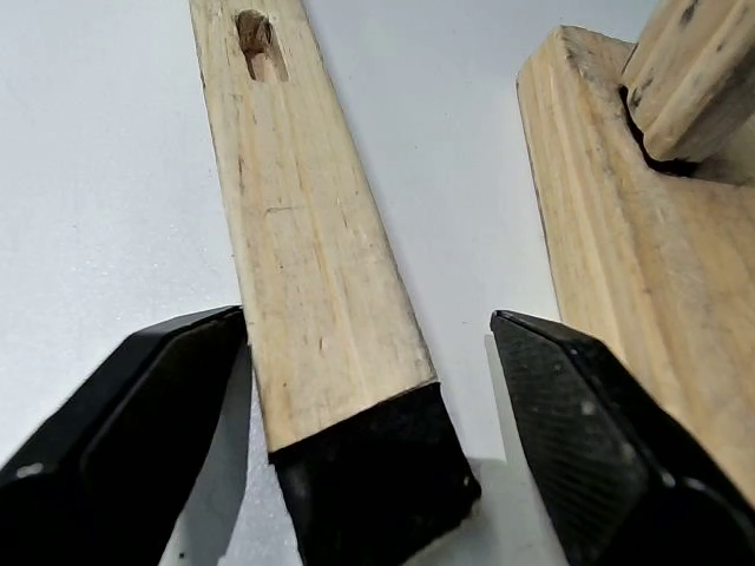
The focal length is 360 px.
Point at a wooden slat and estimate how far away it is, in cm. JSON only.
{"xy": [334, 333], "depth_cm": 8.1}
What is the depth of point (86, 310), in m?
0.096
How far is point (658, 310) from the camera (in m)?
0.094
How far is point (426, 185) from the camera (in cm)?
13.0
